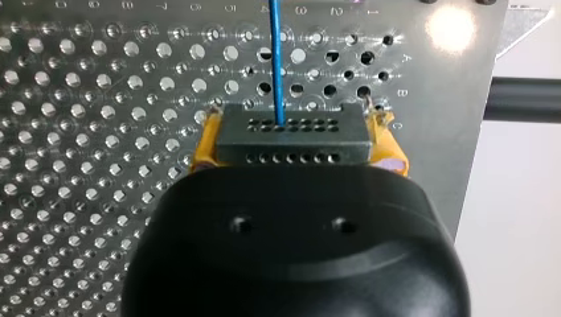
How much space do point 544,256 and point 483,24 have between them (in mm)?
198

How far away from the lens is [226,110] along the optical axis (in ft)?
0.414

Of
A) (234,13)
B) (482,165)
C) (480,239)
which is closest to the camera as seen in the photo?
(234,13)

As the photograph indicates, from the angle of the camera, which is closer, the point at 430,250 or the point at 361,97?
the point at 430,250

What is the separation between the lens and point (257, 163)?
114 mm

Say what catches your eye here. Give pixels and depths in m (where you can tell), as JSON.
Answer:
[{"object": "blue cable", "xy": [277, 60]}, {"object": "connector", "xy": [291, 135], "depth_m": 0.114}]

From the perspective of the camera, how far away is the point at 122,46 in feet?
0.788

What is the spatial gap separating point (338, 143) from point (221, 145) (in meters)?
0.033

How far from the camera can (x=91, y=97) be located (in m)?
0.253

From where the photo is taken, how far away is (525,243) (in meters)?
0.305

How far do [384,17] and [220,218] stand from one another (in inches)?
7.52

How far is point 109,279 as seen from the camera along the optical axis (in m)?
0.308

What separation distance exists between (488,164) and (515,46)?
0.081 m

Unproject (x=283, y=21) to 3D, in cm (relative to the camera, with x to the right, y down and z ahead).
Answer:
(0.2, -8.1, 22.8)

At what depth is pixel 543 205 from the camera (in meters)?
0.293

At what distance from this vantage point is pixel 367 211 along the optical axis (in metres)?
0.071

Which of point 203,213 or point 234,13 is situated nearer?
point 203,213

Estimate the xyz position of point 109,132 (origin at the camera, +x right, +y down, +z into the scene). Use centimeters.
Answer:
(-11.2, -2.0, 26.2)
